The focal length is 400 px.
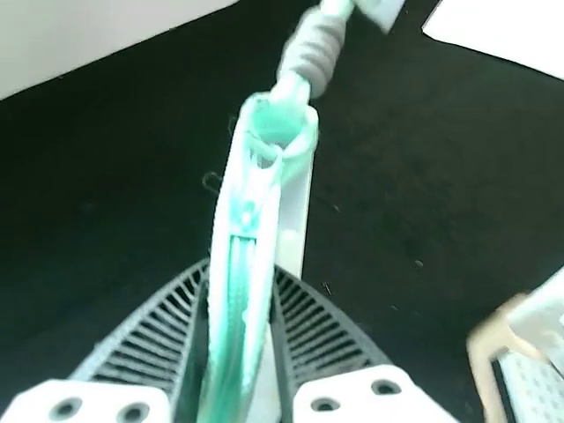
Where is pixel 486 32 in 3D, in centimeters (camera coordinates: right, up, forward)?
(19.5, 17.1, 37.9)

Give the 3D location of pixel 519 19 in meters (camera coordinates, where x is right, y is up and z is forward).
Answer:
(0.218, 0.176, 0.364)

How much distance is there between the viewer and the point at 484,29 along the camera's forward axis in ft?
1.25

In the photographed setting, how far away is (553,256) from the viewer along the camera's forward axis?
0.892 ft

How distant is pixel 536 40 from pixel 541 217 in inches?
6.59

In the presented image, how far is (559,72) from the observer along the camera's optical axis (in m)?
0.32

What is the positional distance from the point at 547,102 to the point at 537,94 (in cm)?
1.2

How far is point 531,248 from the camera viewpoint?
282 millimetres

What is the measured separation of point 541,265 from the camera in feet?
0.90

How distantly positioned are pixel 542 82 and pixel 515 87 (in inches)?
0.76

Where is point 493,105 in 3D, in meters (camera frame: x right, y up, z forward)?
(0.182, 0.092, 0.345)

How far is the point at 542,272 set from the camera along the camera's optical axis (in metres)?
0.27

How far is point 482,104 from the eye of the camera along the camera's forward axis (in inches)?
13.83

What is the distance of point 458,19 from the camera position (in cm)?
40.6

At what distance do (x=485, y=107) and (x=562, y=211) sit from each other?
0.376 ft

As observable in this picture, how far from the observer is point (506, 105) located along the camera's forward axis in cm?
33.8
